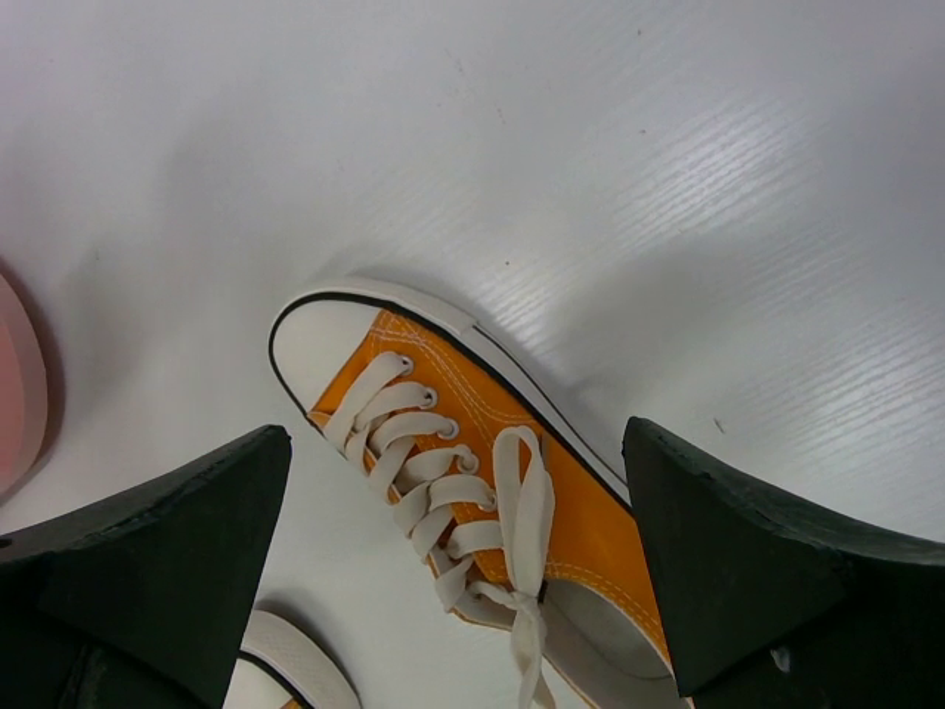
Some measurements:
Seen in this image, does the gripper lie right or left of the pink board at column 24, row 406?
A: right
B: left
A: right
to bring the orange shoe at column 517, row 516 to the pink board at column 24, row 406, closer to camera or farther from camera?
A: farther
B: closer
A: farther
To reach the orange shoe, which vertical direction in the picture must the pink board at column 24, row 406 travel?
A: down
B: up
A: down
